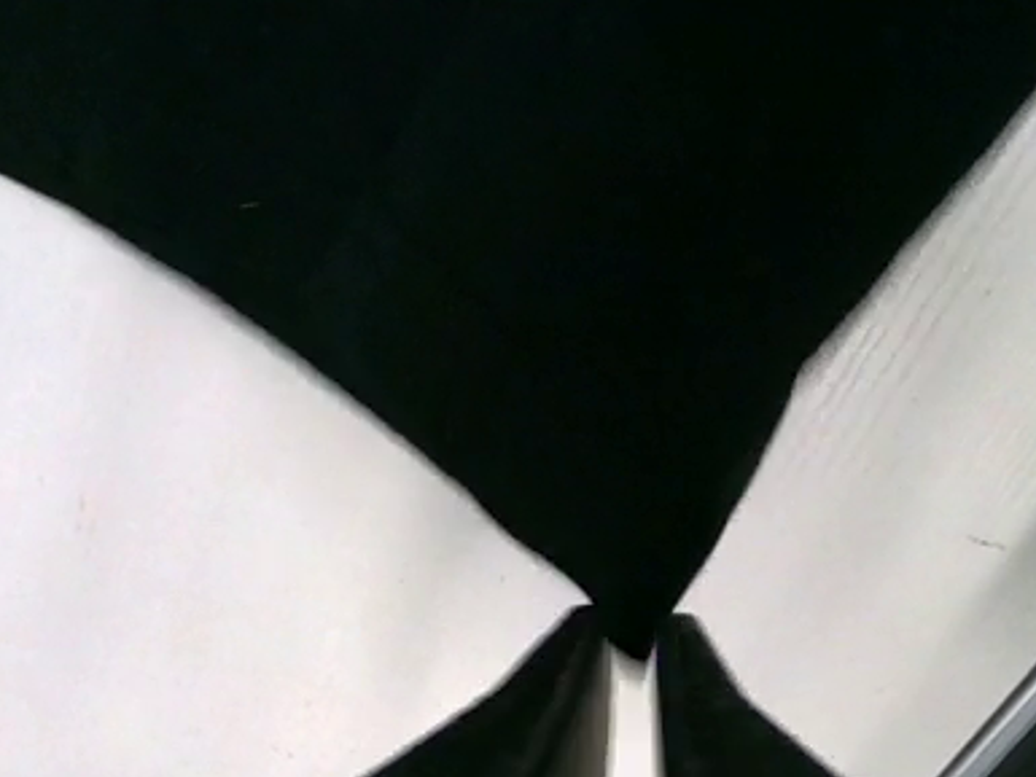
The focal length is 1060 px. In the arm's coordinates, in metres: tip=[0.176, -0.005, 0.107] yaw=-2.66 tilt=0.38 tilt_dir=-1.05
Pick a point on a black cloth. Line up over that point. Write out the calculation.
Black cloth: pixel (550, 141)
Spot straight below the gripper: (657, 387)
Offset right in the picture ≈ -0.021 m
Offset up in the picture ≈ 0.053 m
Picture right, in the arm's axes = (cos(yaw), sin(yaw)) = (cos(-2.66), sin(-2.66)) = (-0.886, -0.463)
Picture up, in the arm's axes = (-sin(yaw), cos(yaw)) = (0.463, -0.886)
Move = offset right × picture right + offset up × picture up = -0.021 × (-0.886, -0.463) + 0.053 × (0.463, -0.886) = (0.043, -0.037) m
Goal = tip + move = (0.176, -0.005) + (0.043, -0.037) = (0.219, -0.042) m
Length of the move = √(0.043² + (-0.037)²) = 0.057 m
Already lined up (within 0.02 m)? 0.057 ≥ 0.02, so no
